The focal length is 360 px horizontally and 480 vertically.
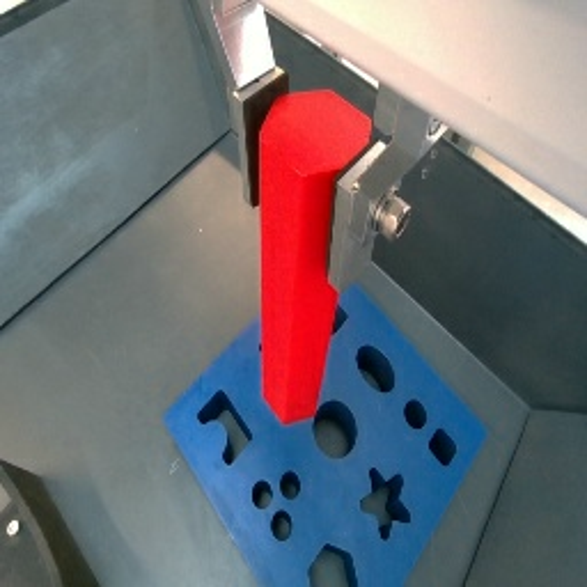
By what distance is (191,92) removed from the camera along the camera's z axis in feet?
1.76

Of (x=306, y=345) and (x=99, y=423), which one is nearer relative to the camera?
(x=306, y=345)

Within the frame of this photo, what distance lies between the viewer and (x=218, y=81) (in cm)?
55.4

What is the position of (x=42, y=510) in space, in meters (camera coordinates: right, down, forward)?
(-0.227, 0.151, 0.329)

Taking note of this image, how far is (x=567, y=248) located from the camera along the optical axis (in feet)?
1.08

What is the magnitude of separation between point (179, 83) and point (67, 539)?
1.490 feet

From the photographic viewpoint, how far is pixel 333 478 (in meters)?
0.33

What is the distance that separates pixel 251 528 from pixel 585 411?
353 mm

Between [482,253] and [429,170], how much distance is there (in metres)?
0.09

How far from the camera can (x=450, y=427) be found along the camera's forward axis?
0.35 metres

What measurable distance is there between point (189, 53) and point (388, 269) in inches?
14.86

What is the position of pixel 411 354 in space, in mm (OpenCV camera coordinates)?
(133, 49, 381)

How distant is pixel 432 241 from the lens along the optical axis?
1.376ft

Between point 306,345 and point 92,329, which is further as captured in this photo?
point 92,329

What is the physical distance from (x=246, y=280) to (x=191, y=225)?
10.5 centimetres

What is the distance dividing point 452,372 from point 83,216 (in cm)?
49.1

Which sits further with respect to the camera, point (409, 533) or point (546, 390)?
point (546, 390)

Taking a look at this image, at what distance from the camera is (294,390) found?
203 mm

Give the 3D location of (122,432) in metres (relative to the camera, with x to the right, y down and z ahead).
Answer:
(-0.180, 0.114, 0.390)

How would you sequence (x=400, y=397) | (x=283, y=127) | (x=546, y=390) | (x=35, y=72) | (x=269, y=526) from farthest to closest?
(x=35, y=72) > (x=546, y=390) > (x=400, y=397) > (x=269, y=526) > (x=283, y=127)

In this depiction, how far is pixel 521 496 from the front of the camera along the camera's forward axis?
0.35m

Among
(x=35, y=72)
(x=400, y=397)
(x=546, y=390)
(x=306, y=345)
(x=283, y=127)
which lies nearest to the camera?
(x=283, y=127)

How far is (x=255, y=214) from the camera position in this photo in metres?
0.51
